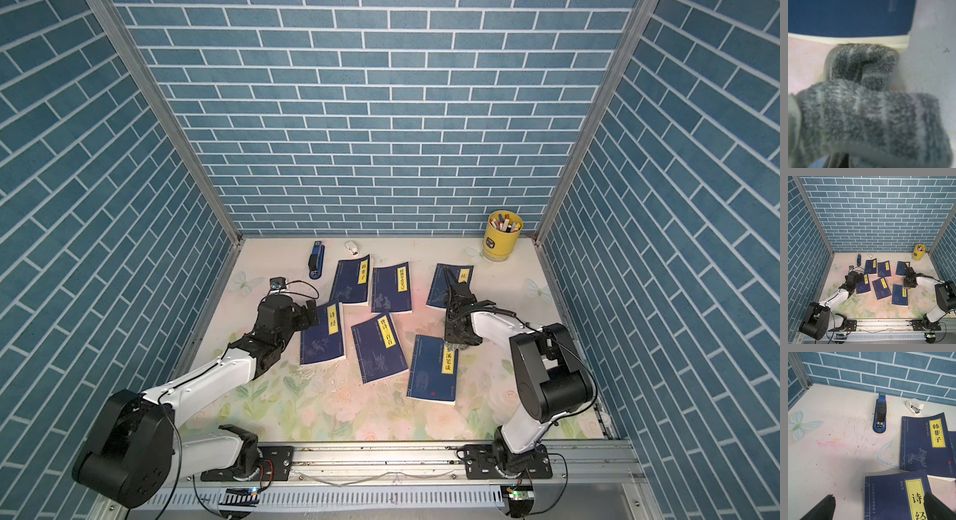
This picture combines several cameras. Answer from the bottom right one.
Would a 20 in advance of the TCP along its approach vector fall short of the small white stapler located at column 915, row 408? Answer yes or no.
no
Operator check: the small white stapler located at column 915, row 408 left or right of TCP?
Pretty sure it's right.
What's the hand-relative offset to the blue stapler located at column 880, row 414?
Estimate: 0.1 in right, 1.4 in up and 7.5 in forward.
In the wrist camera's image, what's the vertical gap between the small white stapler located at column 915, row 408 and the gripper's pointing direction?
Moving 1.4 in up aligns it.
